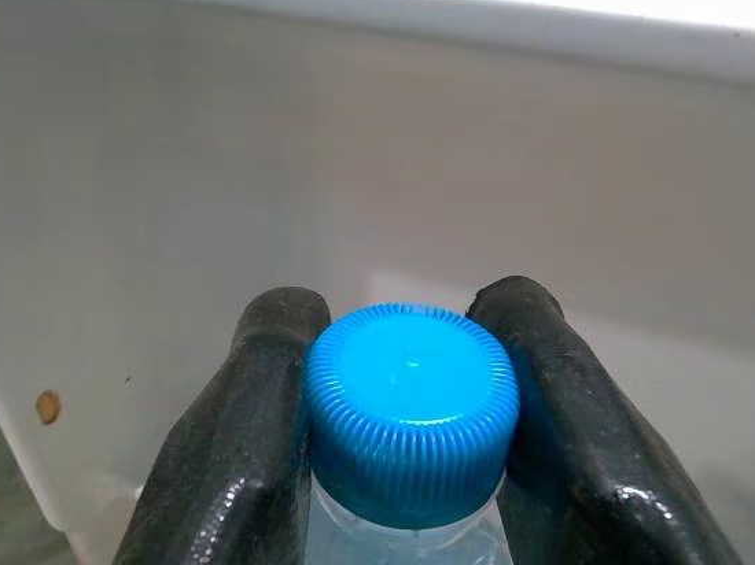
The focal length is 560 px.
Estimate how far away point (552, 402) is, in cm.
6.4
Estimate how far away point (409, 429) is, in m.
0.07
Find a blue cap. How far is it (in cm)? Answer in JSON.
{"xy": [412, 386], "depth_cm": 7.1}
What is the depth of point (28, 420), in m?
0.21
